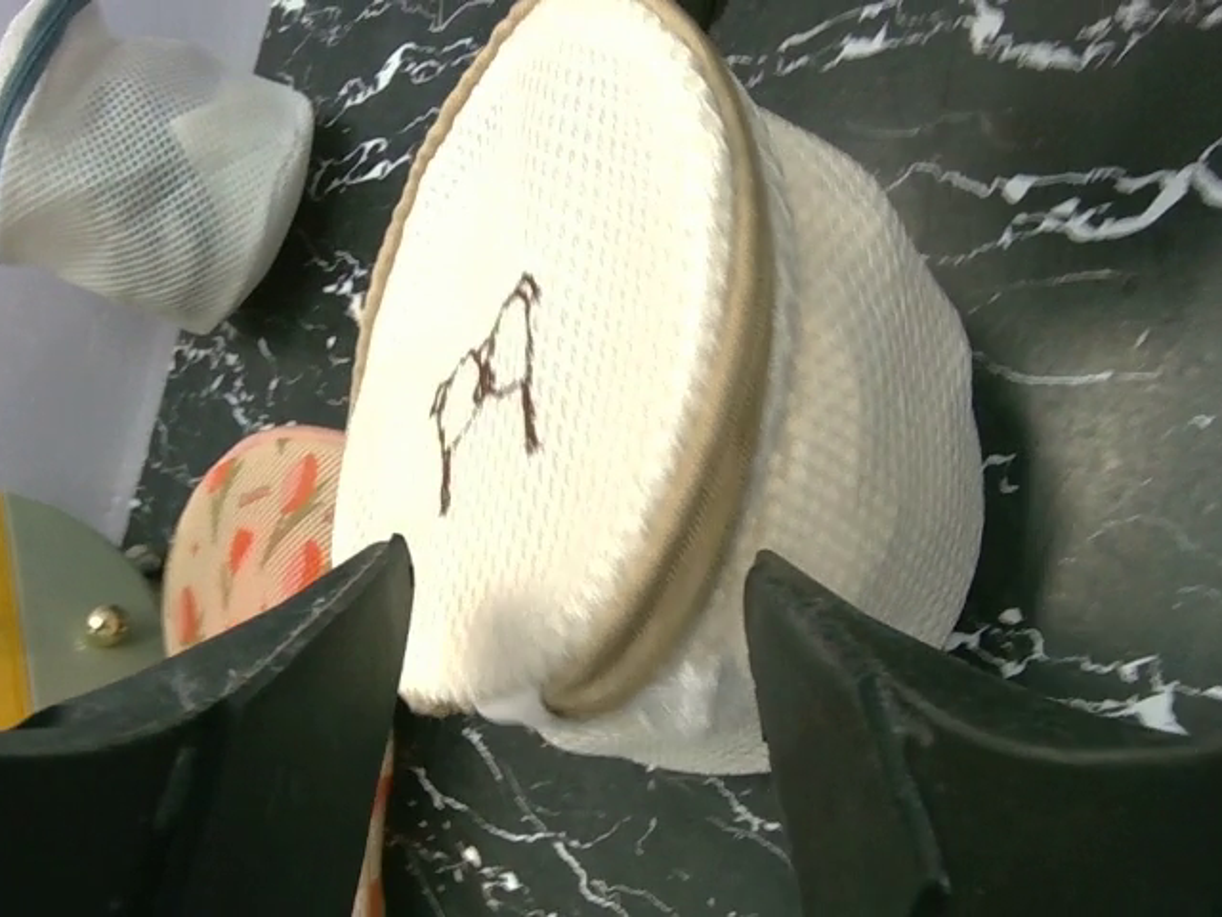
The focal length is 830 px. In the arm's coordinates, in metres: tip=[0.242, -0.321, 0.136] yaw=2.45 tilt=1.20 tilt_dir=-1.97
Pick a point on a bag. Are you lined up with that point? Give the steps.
Bag: pixel (146, 144)
Going straight down, the gripper lands at: (573, 570)
Offset right in the image ≈ -0.295 m
Offset up in the image ≈ 0.229 m
Image right, in the arm's axes = (cos(yaw), sin(yaw)) = (cos(2.45), sin(2.45)) = (-0.770, 0.638)
Image up, in the arm's axes = (-sin(yaw), cos(yaw)) = (-0.638, -0.770)
Move = offset right × image right + offset up × image up = -0.295 × (-0.770, 0.638) + 0.229 × (-0.638, -0.770) = (0.081, -0.365) m
New position = tip + move = (0.242, -0.321) + (0.081, -0.365) = (0.323, -0.686) m
Length of the move = √(0.081² + (-0.365)²) = 0.374 m
Lined up (within 0.02 m)? 0.374 ≥ 0.02, so no
